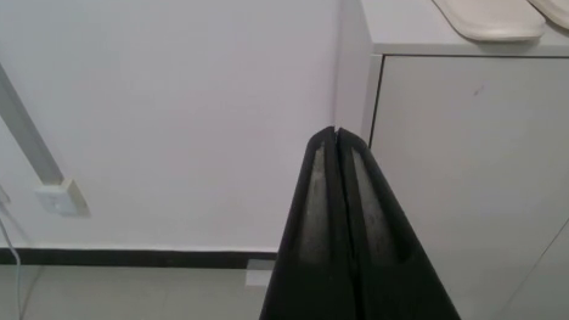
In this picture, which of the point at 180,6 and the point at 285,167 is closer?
the point at 180,6

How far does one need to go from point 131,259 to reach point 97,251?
6.8 cm

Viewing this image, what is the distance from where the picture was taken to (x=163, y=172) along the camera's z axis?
2.223ft

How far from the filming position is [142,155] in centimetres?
65.3

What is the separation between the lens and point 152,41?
52.8 centimetres

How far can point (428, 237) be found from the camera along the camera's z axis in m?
0.404

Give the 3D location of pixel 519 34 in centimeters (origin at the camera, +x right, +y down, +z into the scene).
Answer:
(15.5, -8.3, 25.0)

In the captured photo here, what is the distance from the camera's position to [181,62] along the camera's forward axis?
0.546 m

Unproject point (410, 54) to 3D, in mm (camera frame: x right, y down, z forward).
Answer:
(85, -72, 265)

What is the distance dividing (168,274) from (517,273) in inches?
26.14

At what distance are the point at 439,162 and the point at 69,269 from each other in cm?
82.0

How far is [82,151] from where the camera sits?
653 mm

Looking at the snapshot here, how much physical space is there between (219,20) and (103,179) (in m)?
0.364

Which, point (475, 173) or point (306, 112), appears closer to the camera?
point (475, 173)

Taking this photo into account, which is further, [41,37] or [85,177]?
[85,177]

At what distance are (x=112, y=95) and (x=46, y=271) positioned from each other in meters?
0.495

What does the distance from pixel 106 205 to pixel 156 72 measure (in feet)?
1.016

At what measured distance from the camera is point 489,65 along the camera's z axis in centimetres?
27.1

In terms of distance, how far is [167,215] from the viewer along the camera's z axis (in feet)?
2.468

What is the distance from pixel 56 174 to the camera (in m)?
0.680

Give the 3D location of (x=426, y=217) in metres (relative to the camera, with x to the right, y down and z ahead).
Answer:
(0.138, 0.056, 0.381)

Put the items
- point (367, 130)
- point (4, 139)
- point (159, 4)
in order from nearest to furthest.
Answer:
point (367, 130), point (159, 4), point (4, 139)

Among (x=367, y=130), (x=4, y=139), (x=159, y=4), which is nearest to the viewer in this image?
(x=367, y=130)
